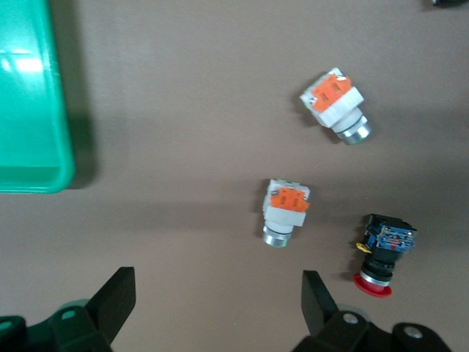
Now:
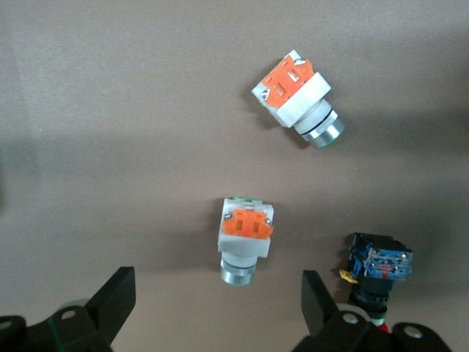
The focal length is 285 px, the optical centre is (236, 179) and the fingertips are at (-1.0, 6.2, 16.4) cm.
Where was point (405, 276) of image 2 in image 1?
[409, 249]
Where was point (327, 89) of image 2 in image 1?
[361, 100]
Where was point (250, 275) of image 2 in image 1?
[287, 239]
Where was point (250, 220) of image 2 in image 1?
[292, 197]
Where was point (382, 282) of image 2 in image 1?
[390, 253]
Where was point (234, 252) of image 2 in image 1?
[276, 221]
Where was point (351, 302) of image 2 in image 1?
[363, 268]
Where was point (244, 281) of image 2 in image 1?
[282, 244]
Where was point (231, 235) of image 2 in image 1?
[275, 208]
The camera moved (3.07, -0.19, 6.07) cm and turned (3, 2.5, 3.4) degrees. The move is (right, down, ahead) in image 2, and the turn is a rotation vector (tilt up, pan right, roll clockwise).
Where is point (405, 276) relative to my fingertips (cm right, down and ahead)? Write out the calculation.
Same point in image 1: (409, 249)
Lens distortion: small
Without the rotation = (409, 249) rotated by (-3, -2.5, -3.4) degrees = (399, 253)
Shift in y = 253 − 276 = -23 px
Pixels from centre = 253 − 179 = 74 px
Depth = (focal length × move down − pixels from centre × move ahead) / shift = (285 × (-0.19) − 74 × 6.07) / (-23) = (-54.15 − 449.18) / (-23) = -503.33 / (-23) = 21.9 cm
Right of the camera = (x − centre x) × depth / focal length = (405 − 236) × 21.9 / 285 = 13.0 cm
Down from the camera = (y − centre y) × depth / focal length = (276 − 179) × 21.9 / 285 = 7.5 cm
From the fingertips = (right, down, depth) − fingertips = (13.0, 7.5, 21.9) − (-1.0, 6.2, 16.4) = (14.0, 1.3, 5.5) cm
Between the fingers? no
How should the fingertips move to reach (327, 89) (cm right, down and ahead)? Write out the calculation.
Same point in image 1: (361, 100)
Lens distortion: small
Without the rotation = (361, 100) rotated by (-3, -2.5, -3.4) degrees = (341, 110)
Shift in y = 110 − 89 = 21 px
Pixels from centre = 110 − 179 = -69 px
Depth = (focal length × move down − pixels from centre × move ahead) / shift = (285 × (-0.19) − (-69) × 6.07) / 21 = (-54.15 − (-418.83)) / 21 = 364.68 / 21 = 17.4 cm
Right of the camera = (x − centre x) × depth / focal length = (327 − 236) × 17.4 / 285 = 5.6 cm
Down from the camera = (y − centre y) × depth / focal length = (89 − 179) × 17.4 / 285 = -5.5 cm
From the fingertips = (right, down, depth) − fingertips = (5.6, -5.5, 17.4) − (-1.0, 6.2, 16.4) = (6.6, -11.7, 1.0) cm
Between the fingers? no
